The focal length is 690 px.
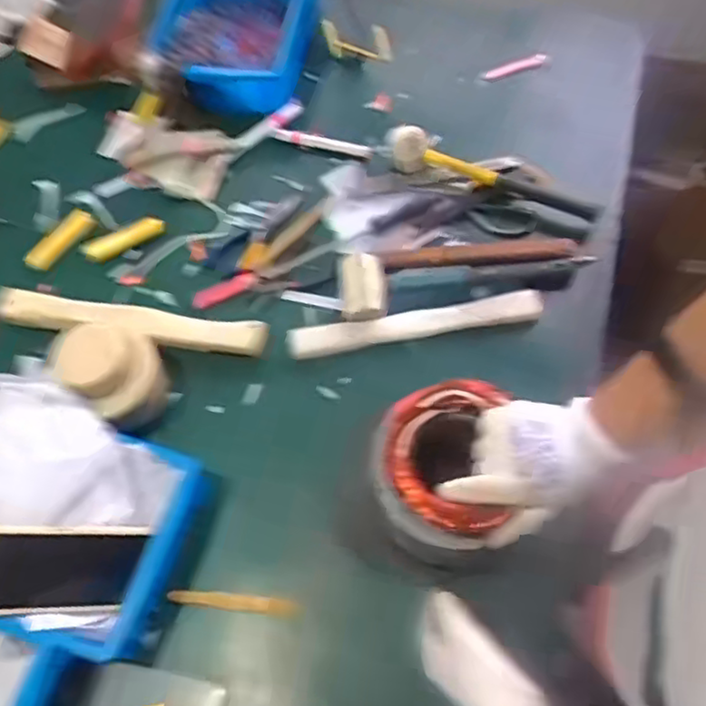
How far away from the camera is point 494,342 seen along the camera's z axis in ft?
2.793

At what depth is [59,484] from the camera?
670 mm

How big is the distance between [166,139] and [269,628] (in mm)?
692

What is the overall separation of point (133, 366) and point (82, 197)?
1.167 ft

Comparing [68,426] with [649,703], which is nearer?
[649,703]

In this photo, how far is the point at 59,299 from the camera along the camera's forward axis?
862mm

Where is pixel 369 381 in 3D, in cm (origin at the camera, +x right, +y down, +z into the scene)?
(2.0, 3.5, 83.5)

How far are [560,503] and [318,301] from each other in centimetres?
42.0

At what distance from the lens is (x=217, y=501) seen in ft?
2.626

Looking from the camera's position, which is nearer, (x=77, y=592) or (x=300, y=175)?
(x=77, y=592)

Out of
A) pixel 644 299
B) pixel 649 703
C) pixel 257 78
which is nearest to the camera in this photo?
pixel 649 703

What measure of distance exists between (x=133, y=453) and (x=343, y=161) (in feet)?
1.688

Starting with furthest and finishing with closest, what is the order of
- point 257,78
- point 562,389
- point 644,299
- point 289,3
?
point 644,299
point 289,3
point 257,78
point 562,389

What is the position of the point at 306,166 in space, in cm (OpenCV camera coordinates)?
(-6.7, -26.8, 98.9)

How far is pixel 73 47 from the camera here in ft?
3.516

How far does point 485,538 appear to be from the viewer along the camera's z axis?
0.596 m

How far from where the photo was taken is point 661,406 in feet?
1.754

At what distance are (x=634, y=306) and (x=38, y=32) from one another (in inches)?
55.60

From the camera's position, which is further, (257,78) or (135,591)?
(257,78)

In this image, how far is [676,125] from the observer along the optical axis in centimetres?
173.9

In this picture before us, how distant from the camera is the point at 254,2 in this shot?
1.182 meters

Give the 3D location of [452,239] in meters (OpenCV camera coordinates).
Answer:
(0.131, -0.150, 0.909)

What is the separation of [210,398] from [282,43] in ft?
2.132
